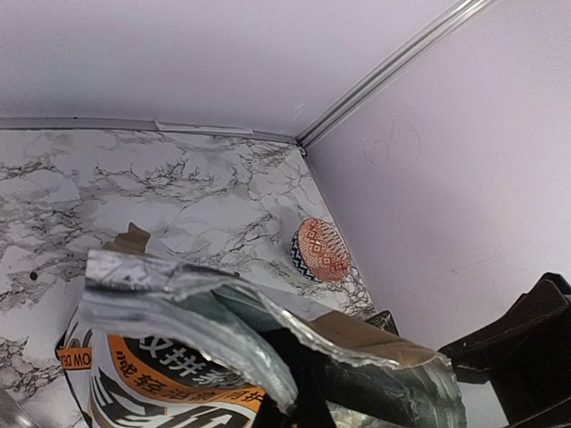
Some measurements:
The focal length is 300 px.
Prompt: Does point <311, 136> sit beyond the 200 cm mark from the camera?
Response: no

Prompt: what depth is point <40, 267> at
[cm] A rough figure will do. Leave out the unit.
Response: 25

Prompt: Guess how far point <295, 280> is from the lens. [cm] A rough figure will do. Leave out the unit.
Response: 51

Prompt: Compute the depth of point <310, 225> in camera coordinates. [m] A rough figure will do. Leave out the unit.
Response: 0.53

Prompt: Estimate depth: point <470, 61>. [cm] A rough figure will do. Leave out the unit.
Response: 49

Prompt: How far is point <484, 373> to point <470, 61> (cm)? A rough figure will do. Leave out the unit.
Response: 61

